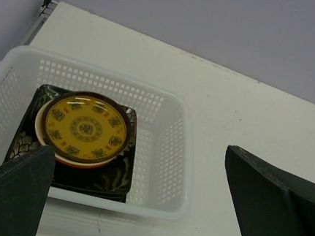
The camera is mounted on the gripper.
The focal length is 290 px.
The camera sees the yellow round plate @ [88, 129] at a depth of 475 millimetres.
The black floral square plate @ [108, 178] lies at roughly 458 millimetres from the camera.
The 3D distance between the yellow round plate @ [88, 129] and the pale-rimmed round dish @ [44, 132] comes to 72 millimetres.
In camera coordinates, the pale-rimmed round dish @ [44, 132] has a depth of 430 millimetres.
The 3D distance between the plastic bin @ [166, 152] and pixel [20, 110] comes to 281 millimetres.
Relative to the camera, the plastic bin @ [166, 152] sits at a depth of 540 millimetres.
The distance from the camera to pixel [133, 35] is 798 millimetres.
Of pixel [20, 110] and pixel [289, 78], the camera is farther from pixel [289, 78].
